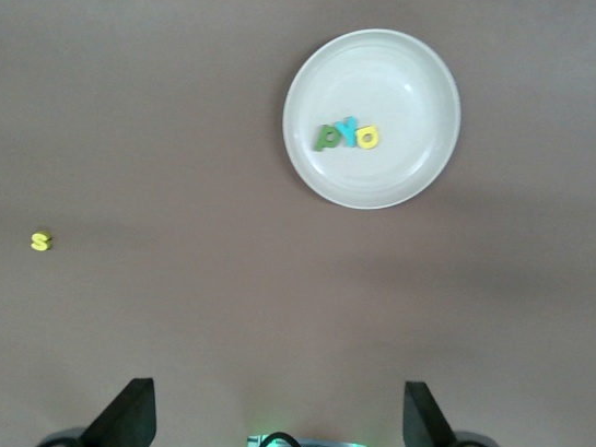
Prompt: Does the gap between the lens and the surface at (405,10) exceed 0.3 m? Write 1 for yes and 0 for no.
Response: 1

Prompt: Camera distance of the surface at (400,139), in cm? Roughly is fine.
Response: The camera is 50 cm from the surface at (400,139).

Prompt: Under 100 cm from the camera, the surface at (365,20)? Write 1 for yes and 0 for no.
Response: 1

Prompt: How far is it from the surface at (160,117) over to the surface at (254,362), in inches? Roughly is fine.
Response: That's roughly 14 in.

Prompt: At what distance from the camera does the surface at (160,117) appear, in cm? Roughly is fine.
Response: That's 51 cm.

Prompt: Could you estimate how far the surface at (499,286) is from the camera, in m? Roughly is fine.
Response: About 0.57 m.

